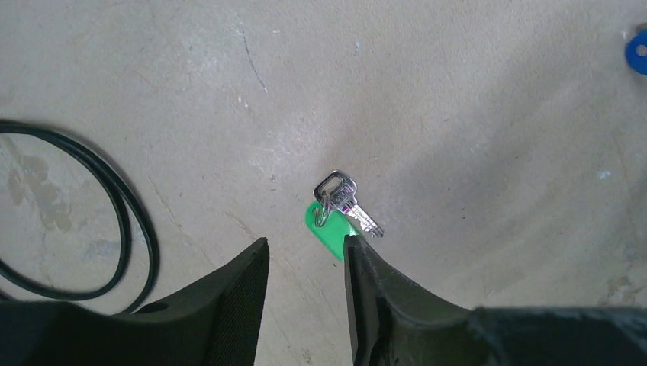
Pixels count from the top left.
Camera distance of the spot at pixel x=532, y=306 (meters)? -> Approx. 0.215 m.
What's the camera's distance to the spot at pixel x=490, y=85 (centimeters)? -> Approx. 17.2 cm.
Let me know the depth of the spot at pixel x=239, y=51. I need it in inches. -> Approx. 7.2 in.
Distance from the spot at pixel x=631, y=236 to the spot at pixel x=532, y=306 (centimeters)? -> Approx. 7.0 cm.
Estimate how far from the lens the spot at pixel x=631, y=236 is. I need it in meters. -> Approx. 0.190 m.
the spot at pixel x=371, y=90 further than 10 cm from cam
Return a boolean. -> True
